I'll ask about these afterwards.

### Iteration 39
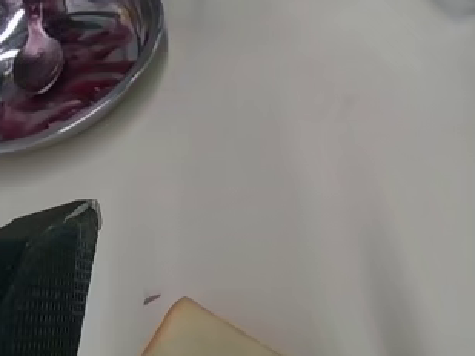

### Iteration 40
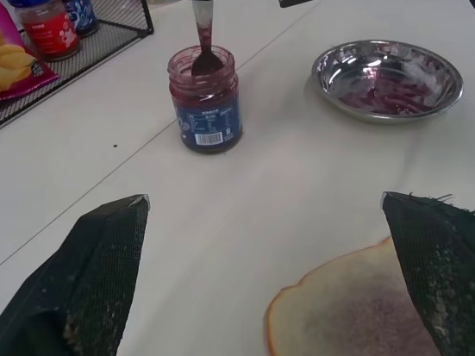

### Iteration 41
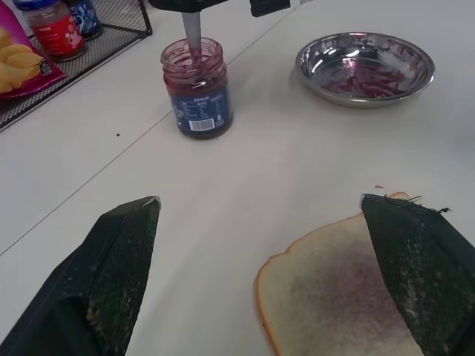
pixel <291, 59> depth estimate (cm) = 37
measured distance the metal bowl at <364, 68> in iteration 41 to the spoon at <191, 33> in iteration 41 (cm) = 21
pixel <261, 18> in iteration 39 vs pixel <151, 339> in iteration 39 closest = pixel <151, 339> in iteration 39
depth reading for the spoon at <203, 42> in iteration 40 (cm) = 26
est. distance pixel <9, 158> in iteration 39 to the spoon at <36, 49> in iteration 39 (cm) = 7
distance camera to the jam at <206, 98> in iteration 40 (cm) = 26
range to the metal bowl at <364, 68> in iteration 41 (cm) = 33
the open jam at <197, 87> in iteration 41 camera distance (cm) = 24
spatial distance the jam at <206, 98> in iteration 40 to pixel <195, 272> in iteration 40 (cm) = 13
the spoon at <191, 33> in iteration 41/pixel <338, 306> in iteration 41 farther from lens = spoon at <191, 33> in iteration 41
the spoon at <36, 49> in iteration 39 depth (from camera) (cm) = 33
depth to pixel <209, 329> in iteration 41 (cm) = 18
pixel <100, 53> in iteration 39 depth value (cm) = 32
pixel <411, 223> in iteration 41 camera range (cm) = 7
